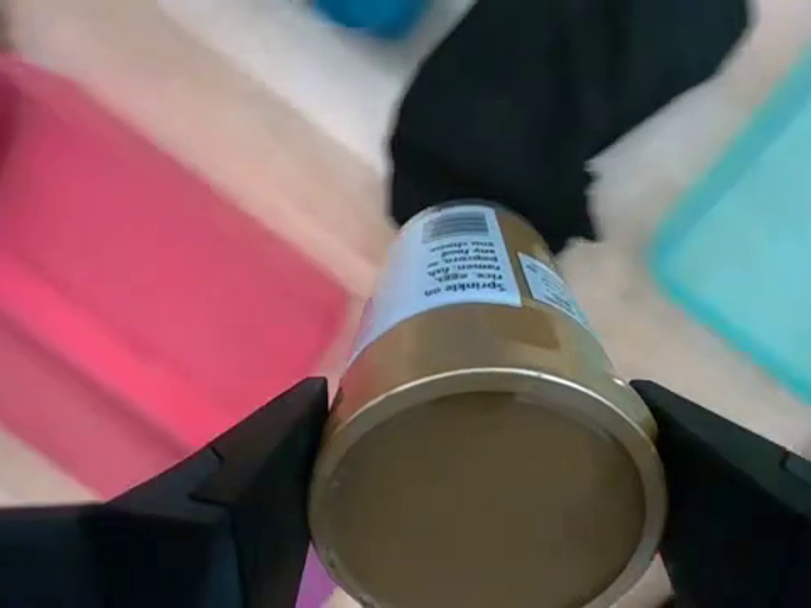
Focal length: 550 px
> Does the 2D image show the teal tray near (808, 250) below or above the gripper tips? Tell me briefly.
The teal tray near (808, 250) appears above the gripper tips in the 2D image.
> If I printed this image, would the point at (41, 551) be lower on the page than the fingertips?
Yes.
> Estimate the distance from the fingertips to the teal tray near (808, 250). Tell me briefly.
Around 28.0 cm, I'd say.
